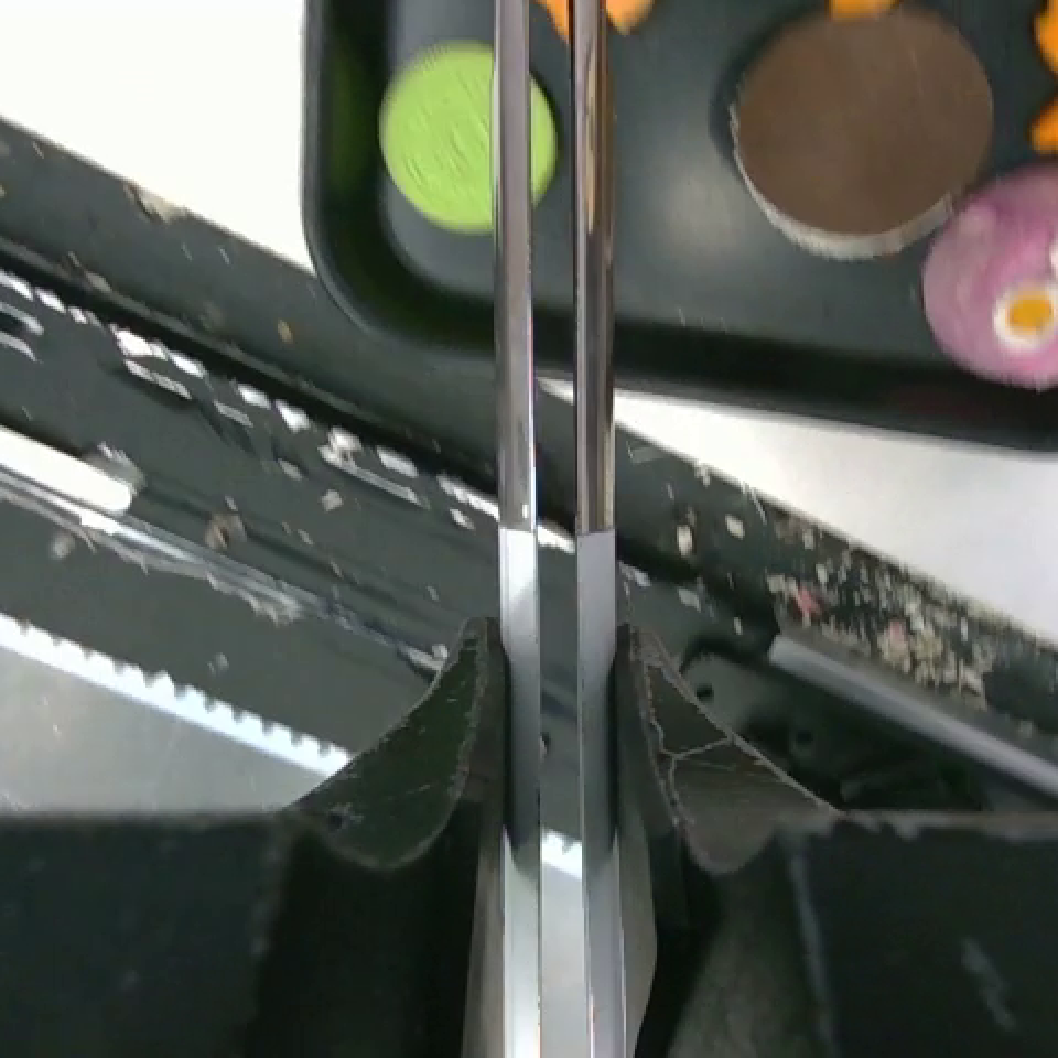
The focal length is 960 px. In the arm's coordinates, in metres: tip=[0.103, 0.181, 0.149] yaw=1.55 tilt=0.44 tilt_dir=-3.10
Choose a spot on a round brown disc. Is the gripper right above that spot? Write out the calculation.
Round brown disc: at (865, 93)
Spot straight below the gripper: (585, 376)
Error right in the image ≈ 0.064 m
Error up in the image ≈ 0.077 m
Image right, in the arm's axes = (cos(yaw), sin(yaw)) = (cos(1.55), sin(1.55)) = (0.021, 1.000)
Image up, in the arm's axes = (-sin(yaw), cos(yaw)) = (-1.000, 0.021)
Move = error right × image right + error up × image up = 0.064 × (0.021, 1.000) + 0.077 × (-1.000, 0.021) = (-0.076, 0.066) m
Goal = tip + move = (0.103, 0.181) + (-0.076, 0.066) = (0.027, 0.247) m
Length of the move = √((-0.076)² + 0.066²) = 0.101 m
Lined up (within 0.02 m)? 0.101 ≥ 0.02, so no
